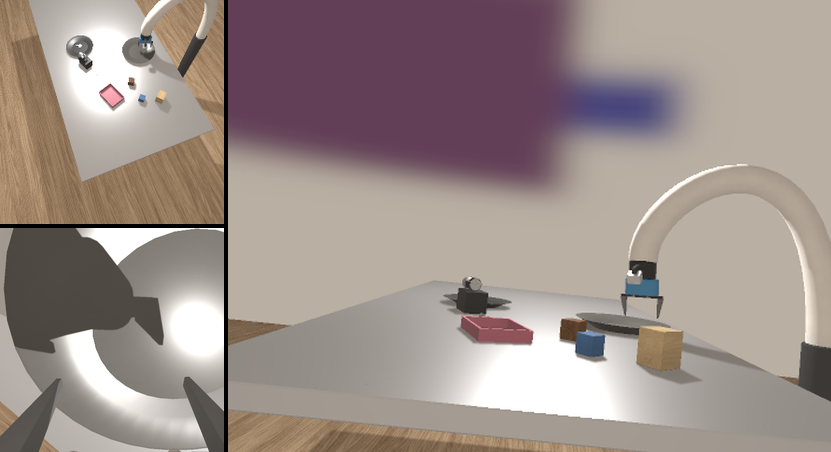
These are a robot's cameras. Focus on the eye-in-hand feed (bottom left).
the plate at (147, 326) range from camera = 13 centimetres
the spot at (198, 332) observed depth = 12 centimetres
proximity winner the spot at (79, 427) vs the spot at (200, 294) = The spot at (200, 294)
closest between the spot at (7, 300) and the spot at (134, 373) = The spot at (7, 300)
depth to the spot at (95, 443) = 21 centimetres
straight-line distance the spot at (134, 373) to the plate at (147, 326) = 5 centimetres
